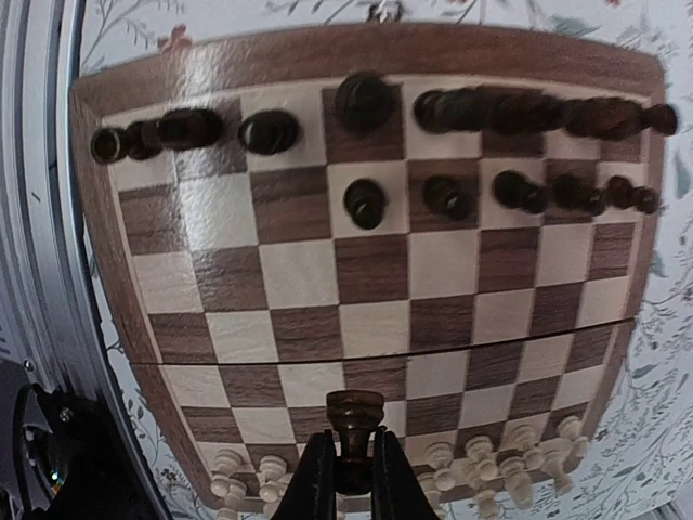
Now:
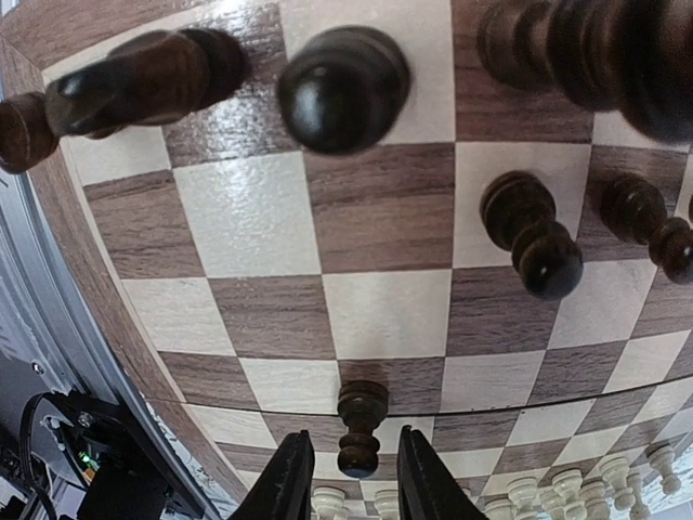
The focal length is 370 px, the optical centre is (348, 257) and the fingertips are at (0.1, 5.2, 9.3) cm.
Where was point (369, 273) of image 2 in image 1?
[285, 243]
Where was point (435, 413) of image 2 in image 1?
[341, 358]
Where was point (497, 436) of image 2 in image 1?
[396, 385]
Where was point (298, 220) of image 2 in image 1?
[245, 211]
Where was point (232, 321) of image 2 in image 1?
[203, 282]
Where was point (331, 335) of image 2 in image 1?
[265, 289]
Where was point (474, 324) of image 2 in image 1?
[353, 278]
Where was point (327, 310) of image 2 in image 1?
[261, 270]
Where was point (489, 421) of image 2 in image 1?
[385, 369]
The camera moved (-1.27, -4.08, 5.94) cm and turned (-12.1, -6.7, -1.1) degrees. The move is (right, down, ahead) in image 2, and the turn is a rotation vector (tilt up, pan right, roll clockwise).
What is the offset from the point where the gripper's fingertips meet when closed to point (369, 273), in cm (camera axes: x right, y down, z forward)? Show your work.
Match in image 1: (285, 243)
Lens distortion: small
Corrected for the turn = (285, 243) rotated by (12.1, 6.7, 1.1) degrees = (329, 163)
Shift in y = 163 - 273 = -110 px
Pixels from centre = 163 - 257 = -94 px
Depth = (focal length · move down - pixels from centre · move ahead) / shift = (370 · (-4.08) - (-94) · 5.94) / (-110) = (-1509.6 - (-558.36)) / (-110) = -951.24 / (-110) = 8.6 cm
Right of the camera = (x - centre x) · depth / focal length = (369 - 348) · 8.6 / 370 = 0.5 cm
Down from the camera = (y - centre y) · depth / focal length = (273 - 257) · 8.6 / 370 = 0.4 cm
Offset = (right, down, depth) - fingertips = (0.5, 0.4, 8.6) - (0.1, 5.2, 9.3) = (0.4, -4.8, -0.7) cm
If I closed now, would that point be between the fingertips? no
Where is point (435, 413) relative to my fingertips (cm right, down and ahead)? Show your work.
Match in image 1: (341, 358)
Lens distortion: significant, but it mostly cancels in the depth
Corrected for the turn = (341, 358) rotated by (12.1, 6.7, 1.1) degrees = (383, 278)
Shift in y = 278 - 413 = -135 px
Pixels from centre = 278 - 257 = 21 px
Depth = (focal length · move down - pixels from centre · move ahead) / shift = (370 · (-4.08) - 21 · 5.94) / (-135) = (-1509.6 - 124.74) / (-135) = -1634.34 / (-135) = 12.1 cm
Right of the camera ≈ 3.1 cm
Down from the camera ≈ 5.5 cm
Offset = (right, down, depth) - fingertips = (3.1, 5.5, 12.1) - (0.1, 5.2, 9.3) = (3.0, 0.3, 2.8) cm
If I closed now, would that point be between the fingertips? no
